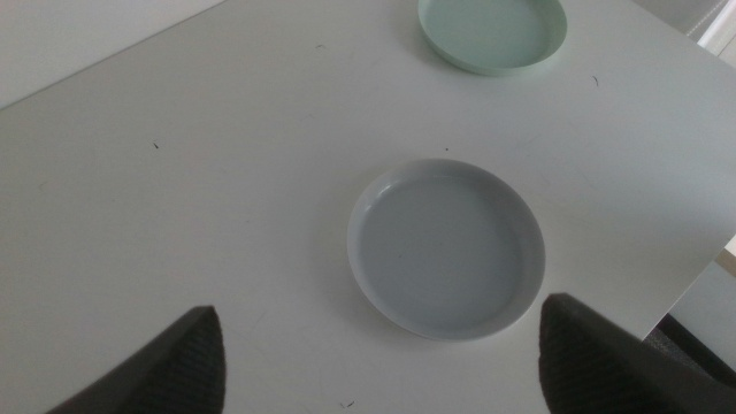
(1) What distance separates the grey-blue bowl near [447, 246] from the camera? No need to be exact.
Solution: 51 cm
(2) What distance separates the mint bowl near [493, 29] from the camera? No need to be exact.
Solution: 69 cm
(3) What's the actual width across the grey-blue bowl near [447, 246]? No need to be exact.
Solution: 18 cm
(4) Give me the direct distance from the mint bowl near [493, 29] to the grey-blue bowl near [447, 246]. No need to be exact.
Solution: 34 cm
